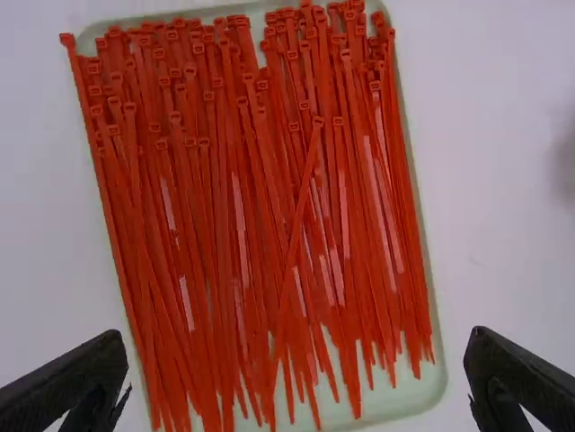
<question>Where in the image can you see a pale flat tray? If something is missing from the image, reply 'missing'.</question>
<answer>x=422, y=391</answer>
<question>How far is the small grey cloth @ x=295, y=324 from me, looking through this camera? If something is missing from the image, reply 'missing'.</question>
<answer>missing</answer>
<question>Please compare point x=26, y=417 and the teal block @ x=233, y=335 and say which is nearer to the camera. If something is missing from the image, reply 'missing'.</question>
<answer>missing</answer>
